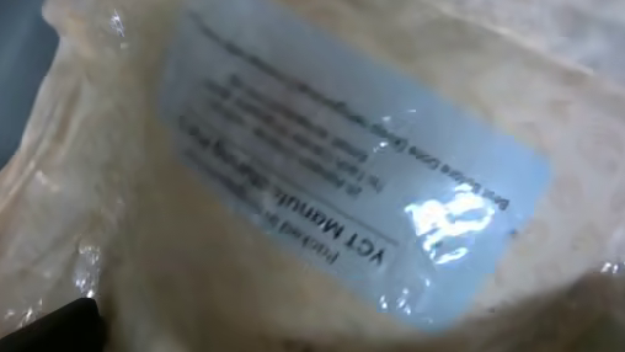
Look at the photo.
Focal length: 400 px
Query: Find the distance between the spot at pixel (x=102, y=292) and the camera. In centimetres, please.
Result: around 9.6 centimetres
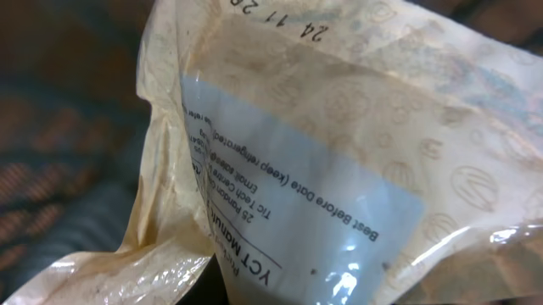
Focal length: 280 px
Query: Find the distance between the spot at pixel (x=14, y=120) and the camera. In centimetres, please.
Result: around 22.5 centimetres
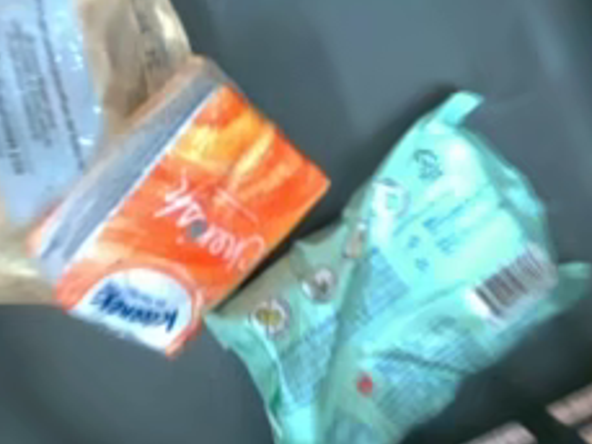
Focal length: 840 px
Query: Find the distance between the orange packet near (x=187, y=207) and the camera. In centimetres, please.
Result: around 23.5 centimetres
